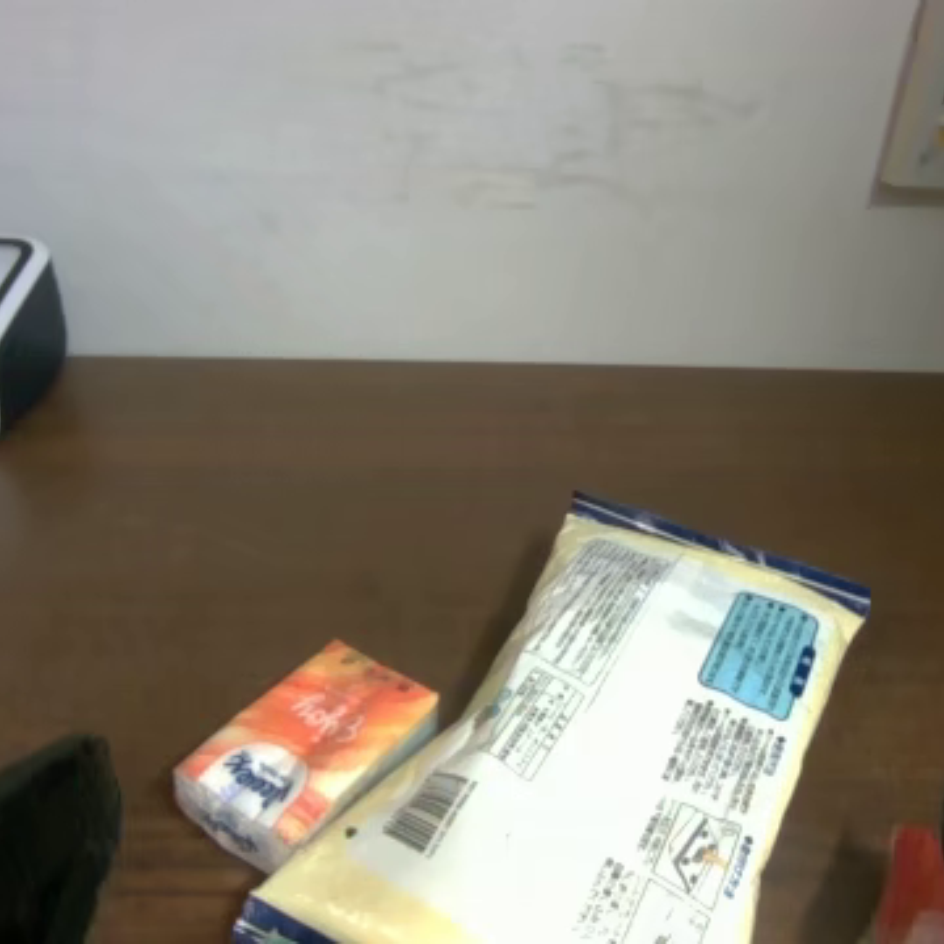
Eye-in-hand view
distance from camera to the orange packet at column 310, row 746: 27.6 centimetres
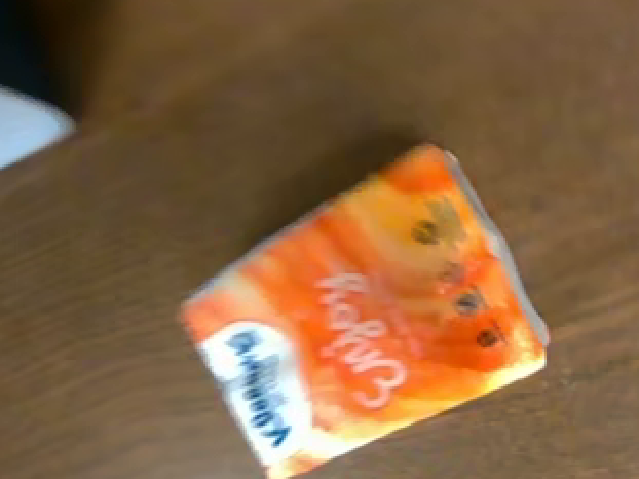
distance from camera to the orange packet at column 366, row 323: 14.9 centimetres
